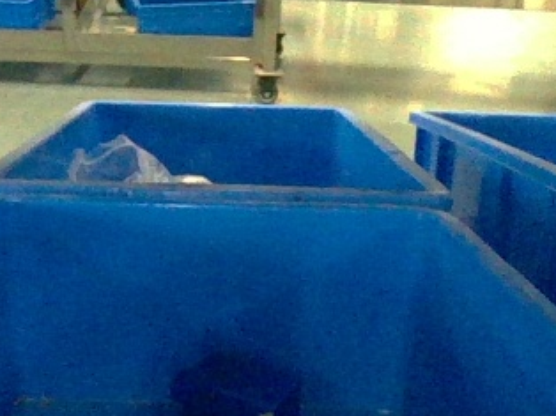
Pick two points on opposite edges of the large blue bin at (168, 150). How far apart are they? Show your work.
Physical size ≈ 34.0 cm
Endpoints: (23, 146), (405, 158)
Apparent size = √((405 − 23)² + (158 − 146)²) = 382 px
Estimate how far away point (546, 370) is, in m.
0.307
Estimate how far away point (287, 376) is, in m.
0.486
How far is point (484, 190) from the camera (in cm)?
69.9
